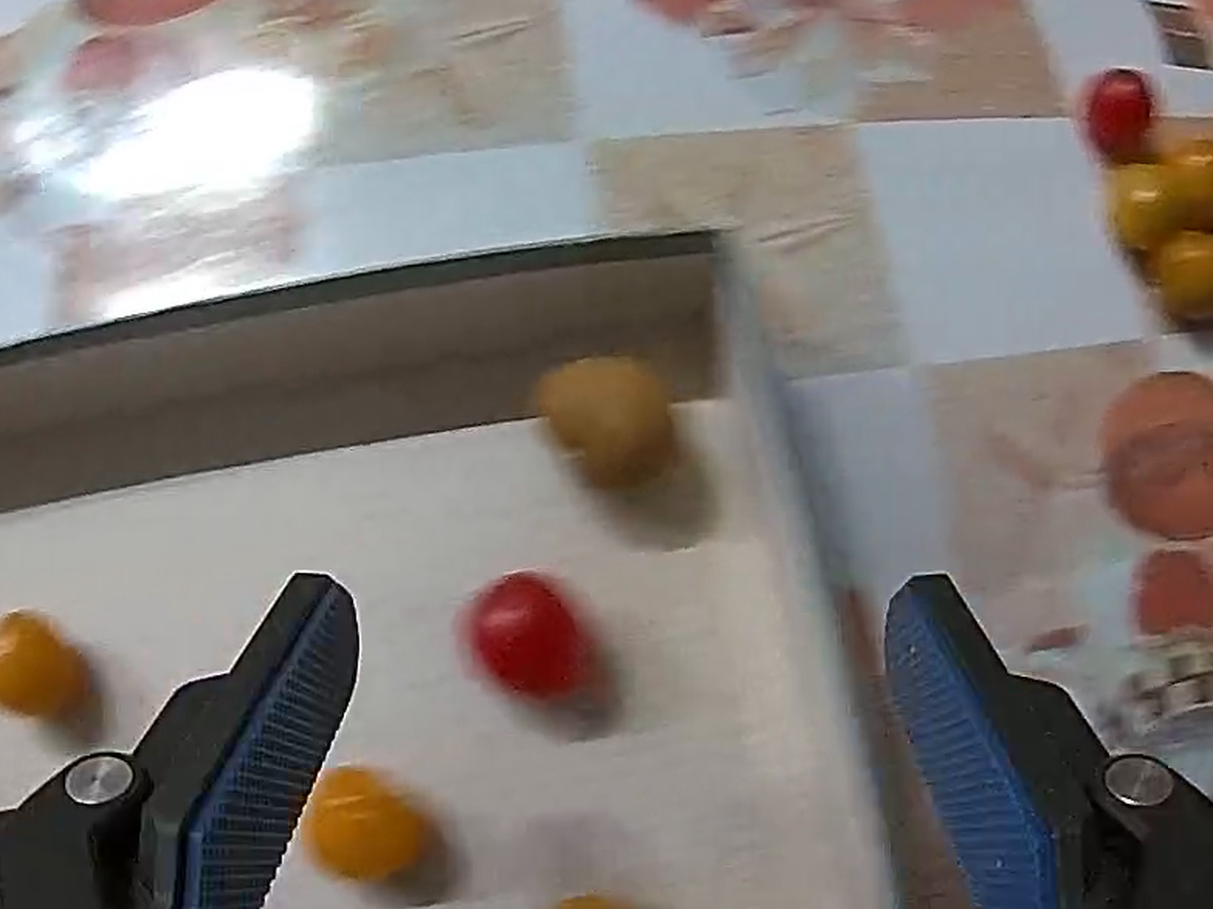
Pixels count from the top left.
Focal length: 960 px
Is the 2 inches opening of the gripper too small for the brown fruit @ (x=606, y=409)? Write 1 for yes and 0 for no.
0
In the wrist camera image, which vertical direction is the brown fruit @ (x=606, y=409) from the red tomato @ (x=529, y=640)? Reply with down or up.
Up
